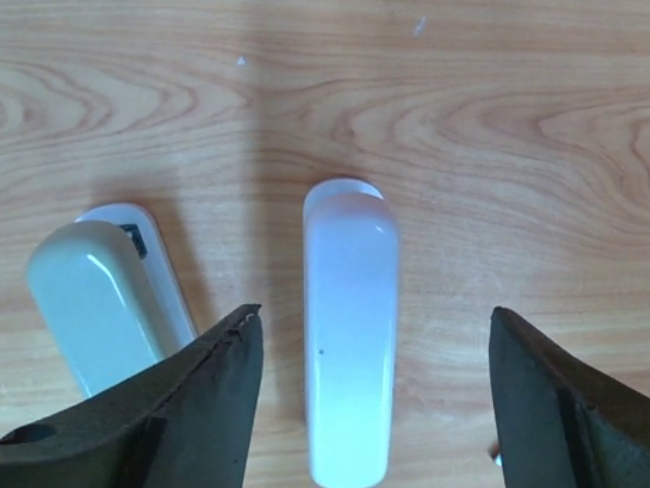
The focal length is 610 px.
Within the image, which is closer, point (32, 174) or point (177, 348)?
point (177, 348)

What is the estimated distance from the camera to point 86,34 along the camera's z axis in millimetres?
211

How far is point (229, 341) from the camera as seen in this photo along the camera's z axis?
0.12m

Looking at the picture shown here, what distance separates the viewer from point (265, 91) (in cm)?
21.7

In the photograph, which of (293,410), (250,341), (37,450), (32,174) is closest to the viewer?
(37,450)

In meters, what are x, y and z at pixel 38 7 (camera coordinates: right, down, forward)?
(-0.094, -0.078, 0.209)

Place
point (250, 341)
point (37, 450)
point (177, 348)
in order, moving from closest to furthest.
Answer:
1. point (37, 450)
2. point (250, 341)
3. point (177, 348)

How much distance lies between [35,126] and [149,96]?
0.04 metres

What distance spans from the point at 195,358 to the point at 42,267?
0.09 meters

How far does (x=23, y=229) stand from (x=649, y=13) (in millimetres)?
242

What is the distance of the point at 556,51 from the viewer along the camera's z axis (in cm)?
21.8

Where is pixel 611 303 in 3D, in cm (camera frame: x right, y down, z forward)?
(11.8, 2.4, 23.8)

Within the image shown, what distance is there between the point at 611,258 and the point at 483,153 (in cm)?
6.9

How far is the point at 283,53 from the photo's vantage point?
0.705ft

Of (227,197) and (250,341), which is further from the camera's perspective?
(227,197)

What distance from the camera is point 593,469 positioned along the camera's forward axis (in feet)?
0.25

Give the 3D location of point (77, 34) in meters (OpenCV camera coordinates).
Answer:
(-0.083, -0.071, 0.211)

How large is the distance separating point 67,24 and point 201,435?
0.17 m

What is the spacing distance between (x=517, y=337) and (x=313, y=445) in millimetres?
105

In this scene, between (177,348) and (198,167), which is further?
(198,167)

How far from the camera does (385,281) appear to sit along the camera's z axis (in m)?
0.18

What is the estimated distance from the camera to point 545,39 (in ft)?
0.71

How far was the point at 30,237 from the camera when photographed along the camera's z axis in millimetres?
224
